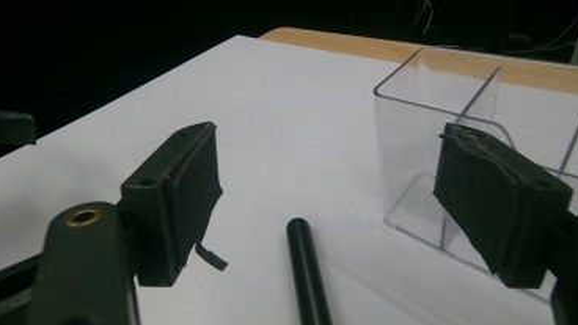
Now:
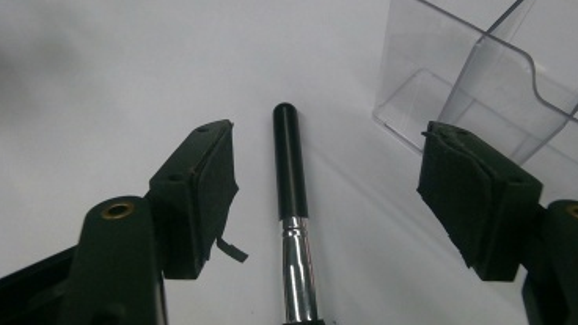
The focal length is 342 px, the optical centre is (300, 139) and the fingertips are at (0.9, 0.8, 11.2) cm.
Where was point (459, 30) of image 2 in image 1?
[438, 118]
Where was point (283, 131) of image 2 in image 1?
[297, 243]
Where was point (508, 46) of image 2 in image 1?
[482, 121]
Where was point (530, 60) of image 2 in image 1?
[502, 129]
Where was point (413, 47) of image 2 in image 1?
[408, 155]
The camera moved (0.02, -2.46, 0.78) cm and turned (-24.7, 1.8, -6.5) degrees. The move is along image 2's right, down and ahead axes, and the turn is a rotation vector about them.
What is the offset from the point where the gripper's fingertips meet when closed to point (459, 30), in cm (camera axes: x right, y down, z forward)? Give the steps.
Same point in image 1: (438, 118)
Lens distortion: small
Corrected for the turn = (438, 118) rotated by (24.7, -1.8, 6.5) degrees = (452, -25)
Shift in y = -25 - 30 = -55 px
Pixels from centre = -25 - 139 = -164 px
Depth = (focal length * move down - pixels from centre * move ahead) / shift = (342 * (-2.46) - (-164) * 0.78) / (-55) = (-841.32 - (-127.92)) / (-55) = -713.4 / (-55) = 13.0 cm
Right of the camera = (x - centre x) * depth / focal length = (459 - 300) * 13.0 / 342 = 6.0 cm
Down from the camera = (y - centre y) * depth / focal length = (30 - 139) * 13.0 / 342 = -4.1 cm
From the fingertips = (right, down, depth) - fingertips = (6.0, -4.1, 13.0) - (0.9, 0.8, 11.2) = (5.1, -4.9, 1.8) cm
If I closed now, would that point be between the fingertips? no
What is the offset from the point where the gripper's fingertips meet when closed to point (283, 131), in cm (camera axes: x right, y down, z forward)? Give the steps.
Same point in image 1: (297, 243)
Lens distortion: small
Corrected for the turn = (297, 243) rotated by (24.7, -1.8, 6.5) degrees = (283, 91)
Shift in y = 91 - 131 = -40 px
Pixels from centre = 91 - 139 = -48 px
Depth = (focal length * move down - pixels from centre * move ahead) / shift = (342 * (-2.46) - (-48) * 0.78) / (-40) = (-841.32 - (-37.44)) / (-40) = -803.88 / (-40) = 20.1 cm
Right of the camera = (x - centre x) * depth / focal length = (283 - 300) * 20.1 / 342 = -1.0 cm
Down from the camera = (y - centre y) * depth / focal length = (131 - 139) * 20.1 / 342 = -0.5 cm
From the fingertips = (right, down, depth) - fingertips = (-1.0, -0.5, 20.1) - (0.9, 0.8, 11.2) = (-1.9, -1.3, 8.9) cm
If I closed now, would that point be between the fingertips? no
